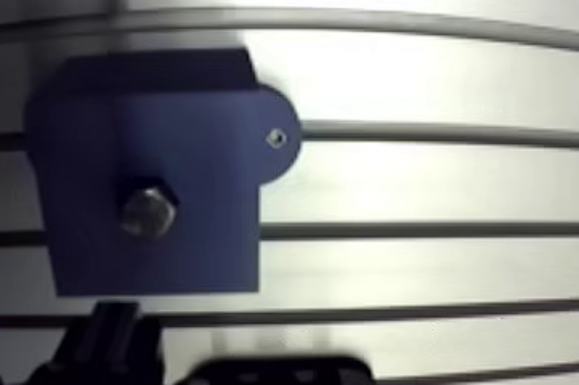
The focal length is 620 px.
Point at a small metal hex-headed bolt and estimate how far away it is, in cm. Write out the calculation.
Pixel: (148, 212)
Opposite edges: (121, 212), (175, 212)
Apparent span = 175 − 121 = 54 px
Real span ≈ 1.7 cm
Distance from the camera = focal length × real span ÷ apparent span = 620 × 1.7 ÷ 54 = 19.5 cm
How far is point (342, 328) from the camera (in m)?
0.320
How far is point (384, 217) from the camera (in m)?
0.285
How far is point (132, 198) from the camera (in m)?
0.192
